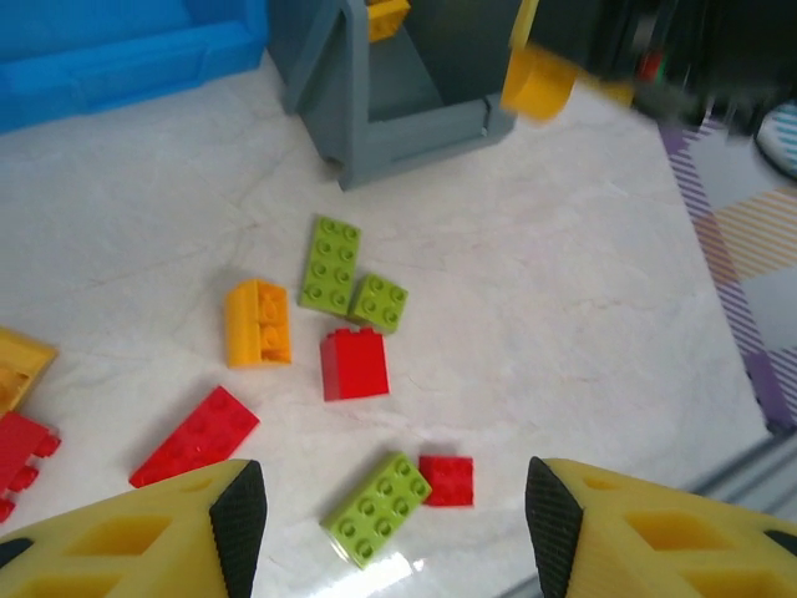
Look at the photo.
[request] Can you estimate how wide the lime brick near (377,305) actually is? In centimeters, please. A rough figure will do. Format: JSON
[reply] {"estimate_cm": 3}
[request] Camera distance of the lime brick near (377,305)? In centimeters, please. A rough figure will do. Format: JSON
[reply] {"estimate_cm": 32}
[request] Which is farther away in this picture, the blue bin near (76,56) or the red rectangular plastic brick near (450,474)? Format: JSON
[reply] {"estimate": "red rectangular plastic brick"}
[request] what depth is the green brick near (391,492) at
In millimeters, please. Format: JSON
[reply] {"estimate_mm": 293}
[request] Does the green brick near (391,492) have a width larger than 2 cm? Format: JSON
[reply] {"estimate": true}
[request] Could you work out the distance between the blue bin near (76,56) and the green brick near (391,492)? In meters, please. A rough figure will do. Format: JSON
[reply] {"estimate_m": 0.29}
